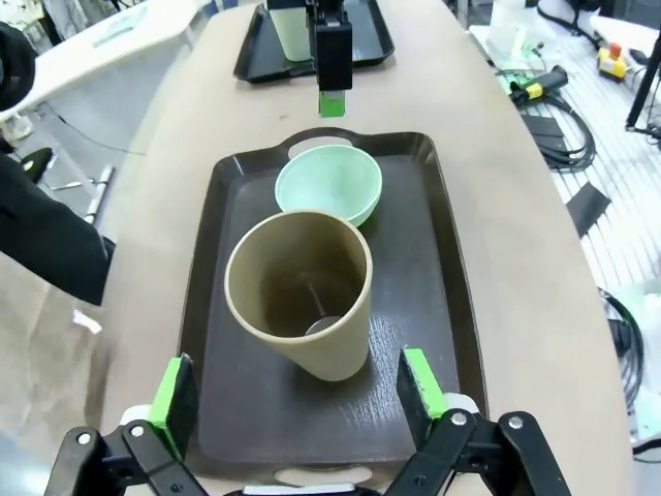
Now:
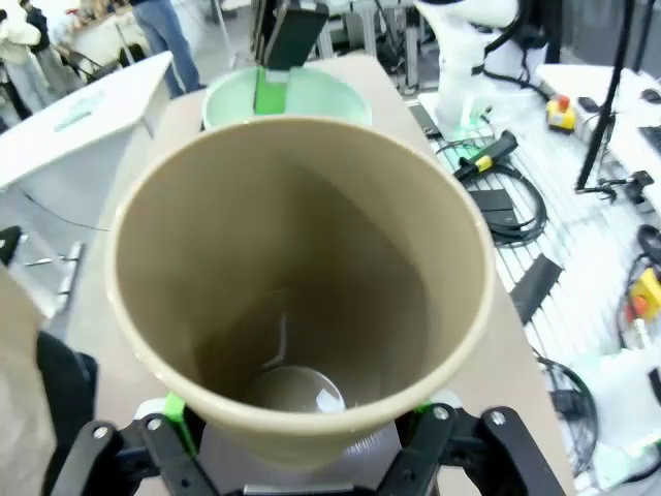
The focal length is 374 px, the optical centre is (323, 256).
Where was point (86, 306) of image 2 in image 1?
[112, 227]
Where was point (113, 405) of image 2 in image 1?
[124, 285]
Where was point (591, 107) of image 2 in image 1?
[642, 60]
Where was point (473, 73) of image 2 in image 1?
[527, 6]
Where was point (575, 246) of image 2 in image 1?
[623, 182]
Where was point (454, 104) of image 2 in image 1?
[506, 36]
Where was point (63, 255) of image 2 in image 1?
[93, 179]
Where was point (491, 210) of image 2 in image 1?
[540, 134]
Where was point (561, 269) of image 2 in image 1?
[609, 200]
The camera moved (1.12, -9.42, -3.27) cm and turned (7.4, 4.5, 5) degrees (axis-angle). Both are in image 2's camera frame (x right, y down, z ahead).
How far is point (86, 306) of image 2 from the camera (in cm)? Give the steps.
In image 1: (112, 227)
Lens distortion: too large to triangulate
Depth by eye ≈ 169.4 cm
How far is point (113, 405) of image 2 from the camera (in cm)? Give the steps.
In image 1: (124, 285)
Lens distortion: too large to triangulate
Depth by eye ≈ 44.3 cm
